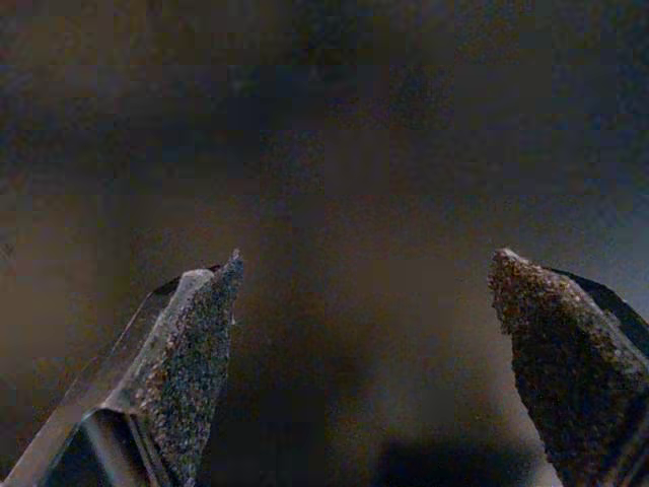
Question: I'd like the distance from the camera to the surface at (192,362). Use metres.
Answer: ~0.08 metres

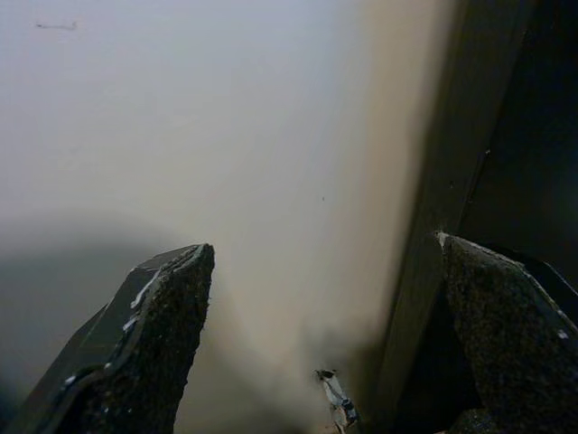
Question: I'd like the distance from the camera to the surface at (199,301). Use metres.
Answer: ~0.10 metres

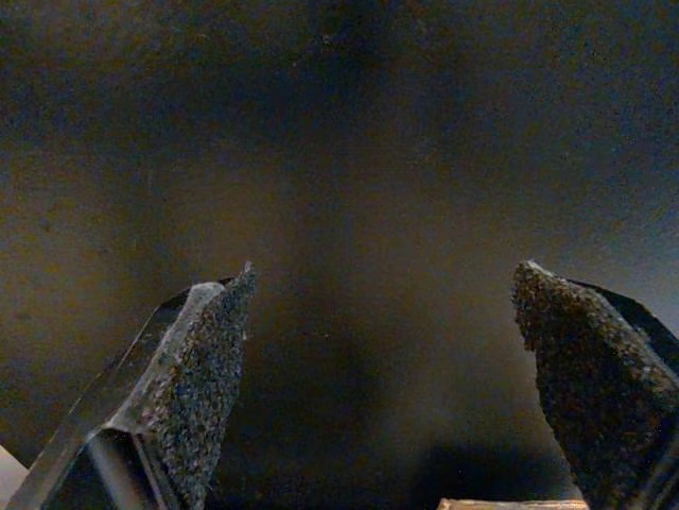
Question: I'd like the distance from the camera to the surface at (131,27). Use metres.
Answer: ~0.17 metres

